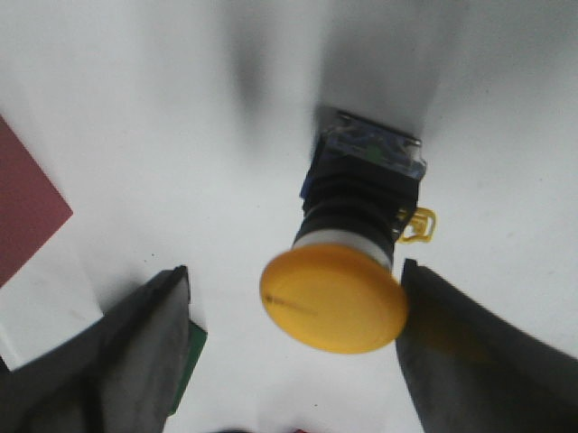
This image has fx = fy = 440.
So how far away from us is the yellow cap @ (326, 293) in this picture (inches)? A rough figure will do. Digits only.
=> 4
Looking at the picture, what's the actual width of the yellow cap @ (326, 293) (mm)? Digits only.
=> 38
